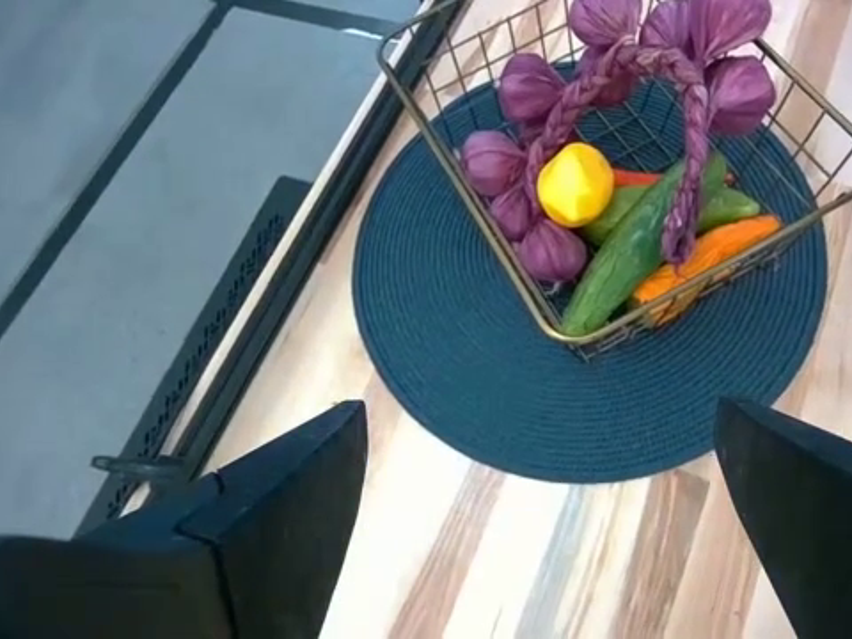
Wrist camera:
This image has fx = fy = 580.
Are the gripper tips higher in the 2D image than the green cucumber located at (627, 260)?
no
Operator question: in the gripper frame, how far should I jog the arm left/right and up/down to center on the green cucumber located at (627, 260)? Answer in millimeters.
right: 85; down: 38
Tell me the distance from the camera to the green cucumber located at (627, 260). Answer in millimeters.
397
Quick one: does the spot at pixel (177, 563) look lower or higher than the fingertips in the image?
lower
